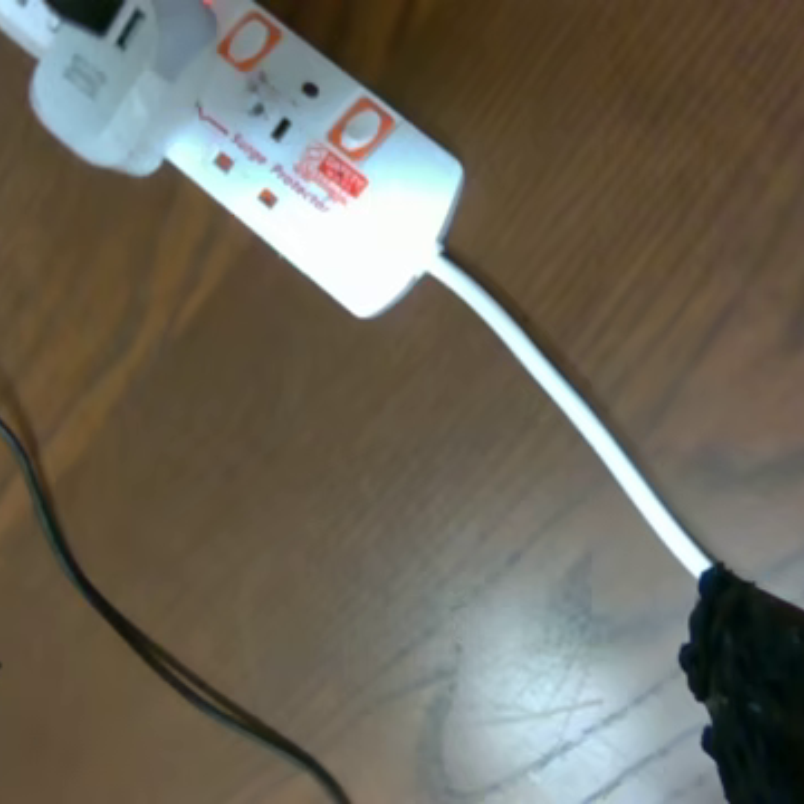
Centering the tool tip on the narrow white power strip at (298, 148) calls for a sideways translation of 0.2 cm to the left.
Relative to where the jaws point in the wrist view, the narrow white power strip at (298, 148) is 4.5 cm up.
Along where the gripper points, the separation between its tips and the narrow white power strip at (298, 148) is 20.4 cm.
